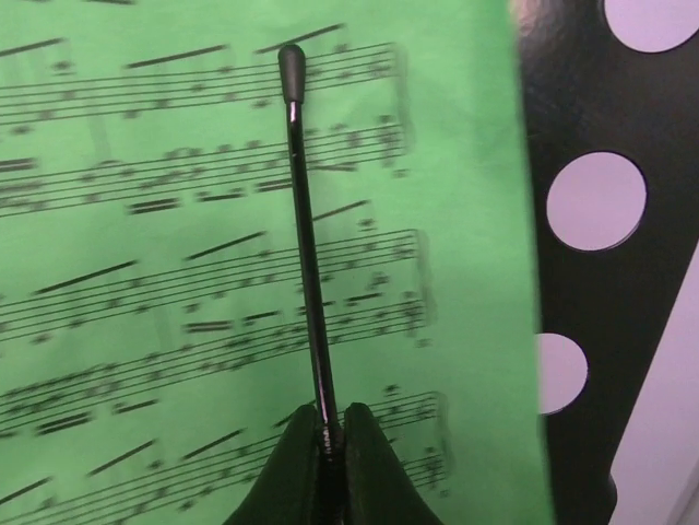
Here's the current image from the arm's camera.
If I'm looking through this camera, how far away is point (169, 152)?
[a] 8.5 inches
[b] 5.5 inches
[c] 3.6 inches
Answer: c
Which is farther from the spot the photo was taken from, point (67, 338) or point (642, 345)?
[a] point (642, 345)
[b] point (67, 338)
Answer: a
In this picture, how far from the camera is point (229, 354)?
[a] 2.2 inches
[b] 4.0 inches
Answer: b
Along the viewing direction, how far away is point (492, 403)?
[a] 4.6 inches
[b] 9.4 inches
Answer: a
